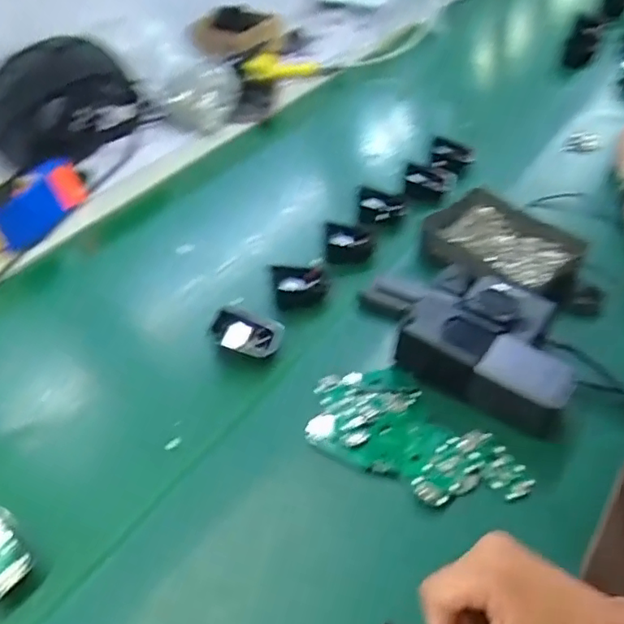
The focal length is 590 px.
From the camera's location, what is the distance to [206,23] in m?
1.290

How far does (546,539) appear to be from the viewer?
48.7 cm

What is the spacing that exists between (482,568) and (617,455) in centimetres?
29.1

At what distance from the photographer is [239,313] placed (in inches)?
23.92

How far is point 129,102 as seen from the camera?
3.269 feet

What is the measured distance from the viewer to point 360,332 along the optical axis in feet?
2.055

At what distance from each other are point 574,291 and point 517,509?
27.2 centimetres

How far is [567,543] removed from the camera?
19.32 inches

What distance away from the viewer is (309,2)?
154.4 cm

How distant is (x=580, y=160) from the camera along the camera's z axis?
0.925m

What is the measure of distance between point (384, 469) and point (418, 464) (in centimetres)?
2.9

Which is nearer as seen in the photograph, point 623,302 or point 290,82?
point 623,302

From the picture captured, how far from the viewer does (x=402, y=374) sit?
565 mm

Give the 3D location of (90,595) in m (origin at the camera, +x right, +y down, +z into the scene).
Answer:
(-0.175, 0.224, 0.462)

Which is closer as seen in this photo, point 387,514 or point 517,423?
point 387,514

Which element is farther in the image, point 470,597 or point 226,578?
point 226,578

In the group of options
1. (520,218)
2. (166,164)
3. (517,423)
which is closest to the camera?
(517,423)

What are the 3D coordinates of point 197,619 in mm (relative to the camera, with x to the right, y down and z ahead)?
(-92, 248, 472)

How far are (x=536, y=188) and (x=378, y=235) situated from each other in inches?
14.05

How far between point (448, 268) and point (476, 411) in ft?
0.615

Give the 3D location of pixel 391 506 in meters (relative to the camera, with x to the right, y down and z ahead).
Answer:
(0.066, 0.161, 0.485)

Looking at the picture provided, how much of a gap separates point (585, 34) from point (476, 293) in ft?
3.271

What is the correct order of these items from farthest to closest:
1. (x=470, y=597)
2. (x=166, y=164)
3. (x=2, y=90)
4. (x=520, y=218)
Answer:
(x=166, y=164) → (x=2, y=90) → (x=520, y=218) → (x=470, y=597)
